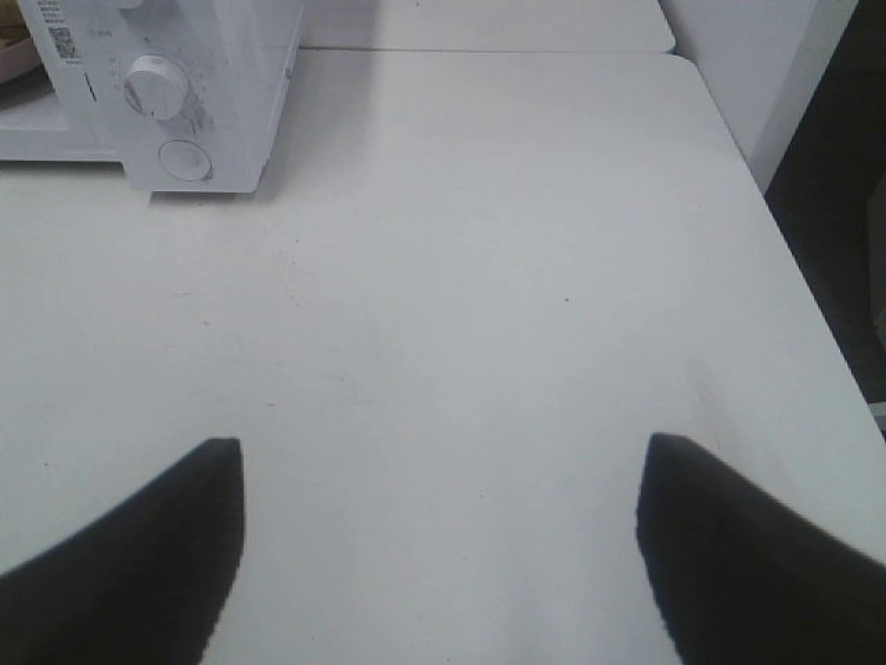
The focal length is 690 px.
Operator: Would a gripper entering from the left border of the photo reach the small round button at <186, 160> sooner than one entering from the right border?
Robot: yes
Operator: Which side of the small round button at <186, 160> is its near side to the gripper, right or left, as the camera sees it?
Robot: right
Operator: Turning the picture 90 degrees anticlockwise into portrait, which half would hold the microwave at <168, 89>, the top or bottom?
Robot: bottom
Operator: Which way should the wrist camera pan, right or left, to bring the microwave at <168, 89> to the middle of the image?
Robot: left
